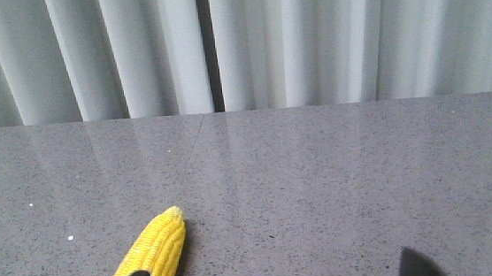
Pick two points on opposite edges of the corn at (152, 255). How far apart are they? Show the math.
Actual size: about 4.8 cm
Edge pixels: (130, 247), (178, 265)
Size in pixels = sqrt((178 - 130)^2 + (265 - 247)^2) = 51 px
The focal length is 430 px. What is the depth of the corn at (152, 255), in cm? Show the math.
Depth = focal length * actual size / size in pixels = 430 * 4.8 / 51 = 40.5 cm
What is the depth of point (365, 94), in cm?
78.0
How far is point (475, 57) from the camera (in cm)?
74.8
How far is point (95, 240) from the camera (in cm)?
49.4
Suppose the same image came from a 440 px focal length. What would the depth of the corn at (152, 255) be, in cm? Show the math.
Depth = focal length * actual size / size in pixels = 440 * 4.8 / 51 = 41.4 cm
